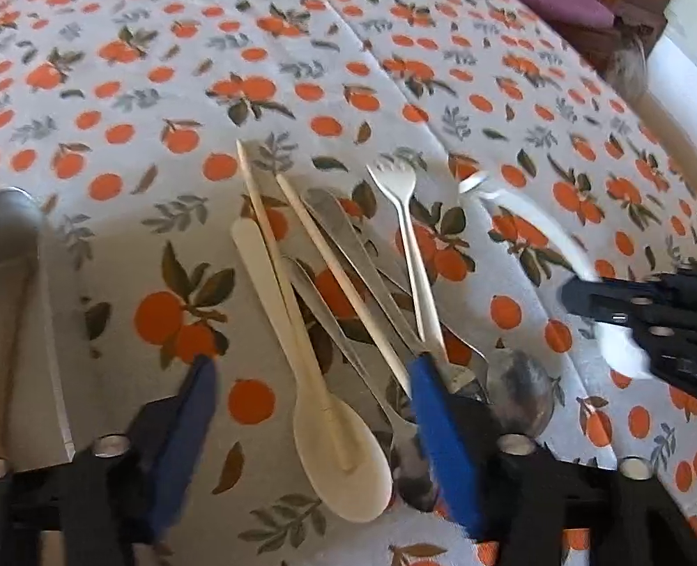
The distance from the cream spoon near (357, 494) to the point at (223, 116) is 23.6 centimeters.
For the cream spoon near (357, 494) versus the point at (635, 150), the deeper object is the point at (635, 150).
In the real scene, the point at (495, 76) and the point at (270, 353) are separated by 31.7 centimeters, point to point.
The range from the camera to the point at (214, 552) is 14.9 centimeters.
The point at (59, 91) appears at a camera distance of 24.8 centimeters.
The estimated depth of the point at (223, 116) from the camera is 25.9 centimeters.
